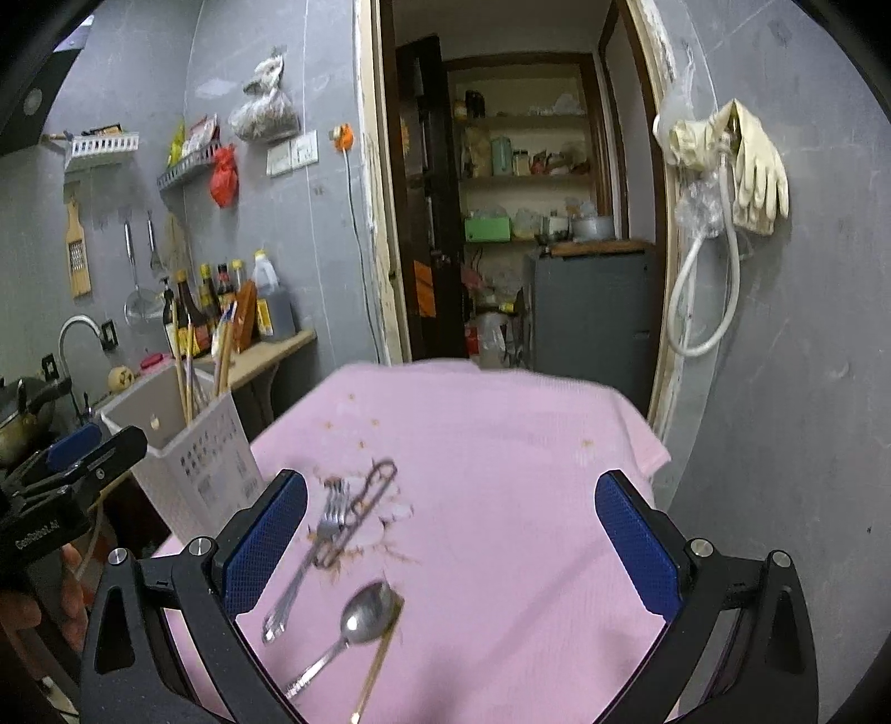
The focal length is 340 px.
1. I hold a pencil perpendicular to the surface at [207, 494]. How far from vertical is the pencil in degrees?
88
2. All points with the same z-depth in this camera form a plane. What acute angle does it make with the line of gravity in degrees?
23
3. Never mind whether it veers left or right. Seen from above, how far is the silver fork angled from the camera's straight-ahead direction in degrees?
10
